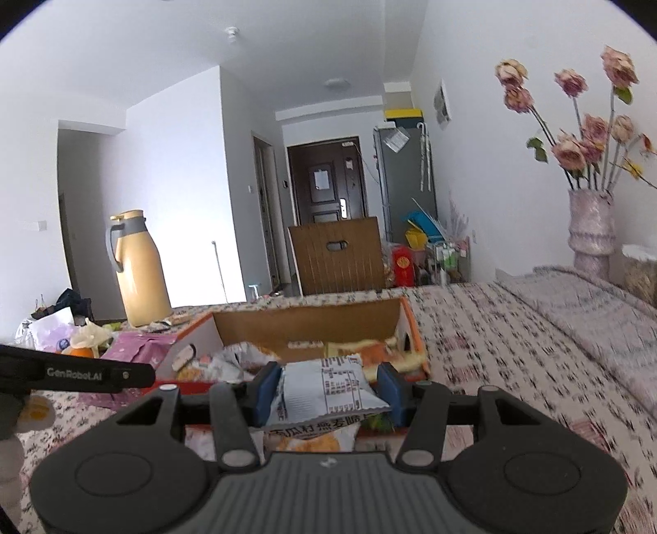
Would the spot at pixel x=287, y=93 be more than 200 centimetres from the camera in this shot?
yes
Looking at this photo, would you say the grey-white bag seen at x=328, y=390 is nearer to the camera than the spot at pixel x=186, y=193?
yes
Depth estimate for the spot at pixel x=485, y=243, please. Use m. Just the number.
1.616
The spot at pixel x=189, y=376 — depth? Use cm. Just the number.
34.0
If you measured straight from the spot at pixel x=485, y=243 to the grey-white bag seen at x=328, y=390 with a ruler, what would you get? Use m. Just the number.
1.787
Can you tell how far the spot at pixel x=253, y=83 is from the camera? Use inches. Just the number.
115.7
